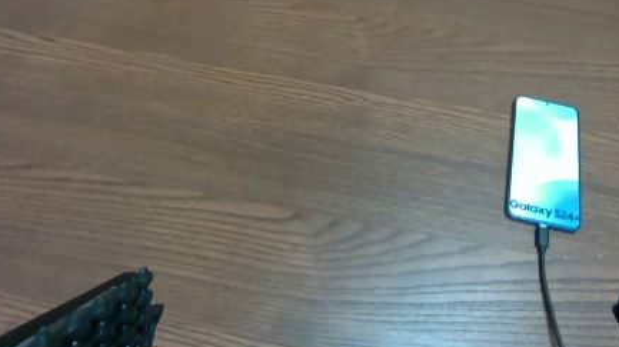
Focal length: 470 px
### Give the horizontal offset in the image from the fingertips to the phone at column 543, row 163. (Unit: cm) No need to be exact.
18 centimeters to the right

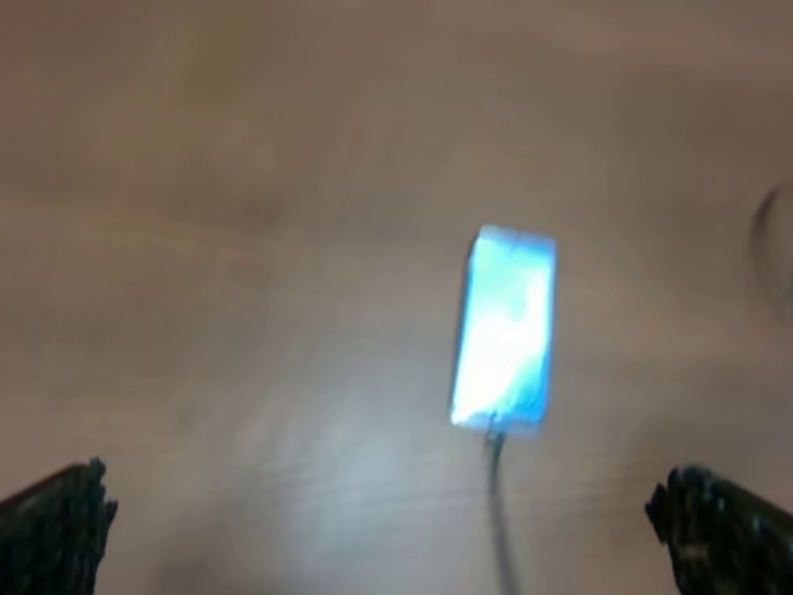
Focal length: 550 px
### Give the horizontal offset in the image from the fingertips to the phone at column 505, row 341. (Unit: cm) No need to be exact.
12 centimeters to the right

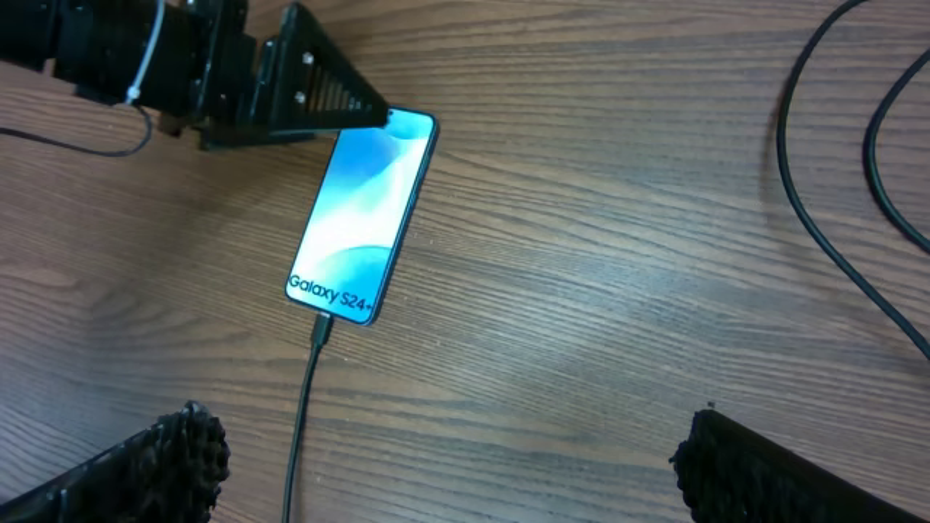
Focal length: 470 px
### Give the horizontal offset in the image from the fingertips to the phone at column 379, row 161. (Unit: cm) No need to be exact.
6 centimeters to the left

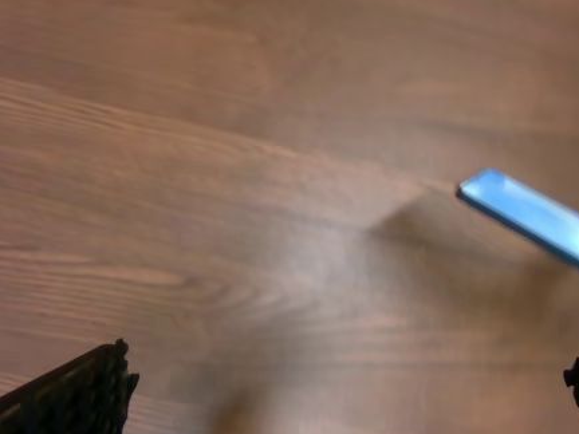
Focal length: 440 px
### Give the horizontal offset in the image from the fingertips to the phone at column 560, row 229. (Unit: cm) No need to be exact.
16 centimeters to the right

